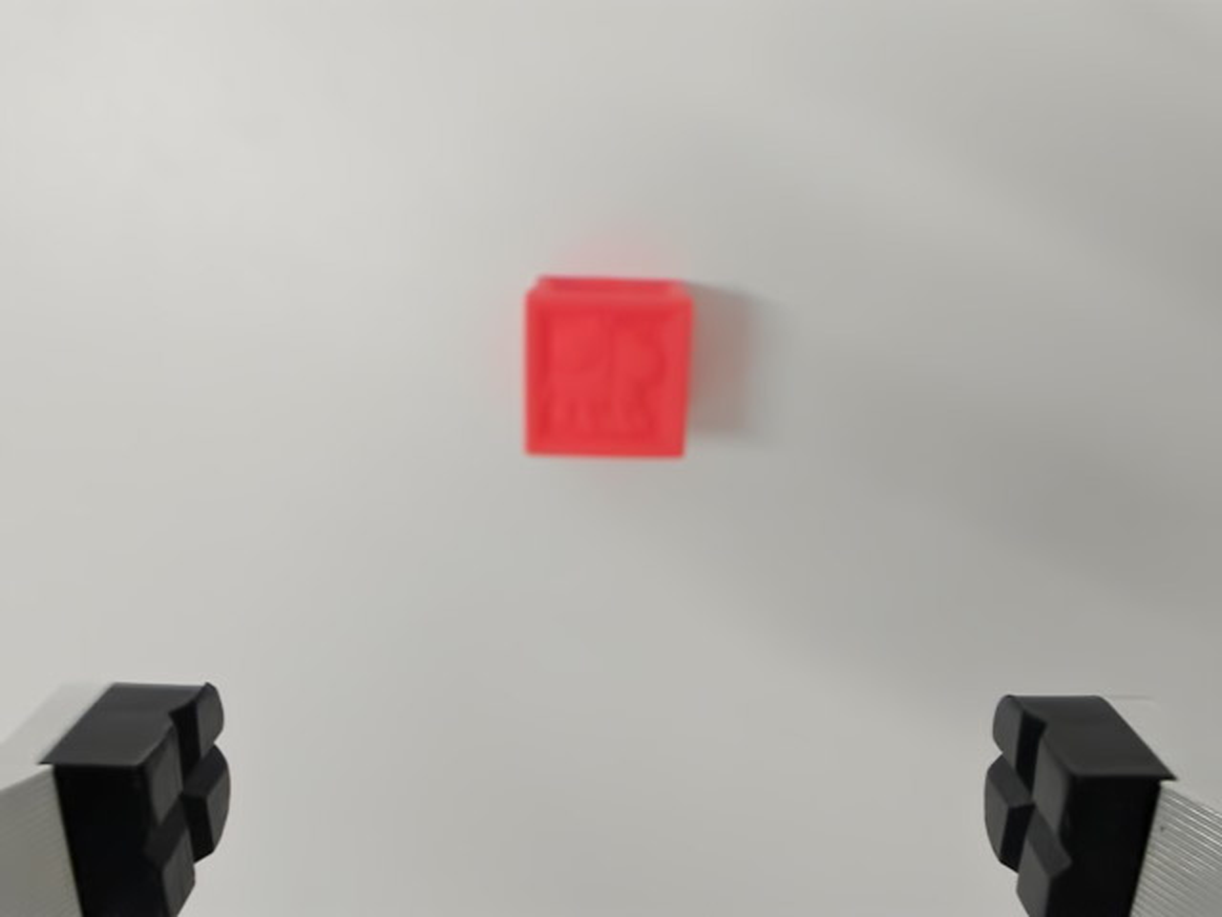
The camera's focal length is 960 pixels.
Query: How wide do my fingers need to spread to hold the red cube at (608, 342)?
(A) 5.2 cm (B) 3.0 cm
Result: (A)
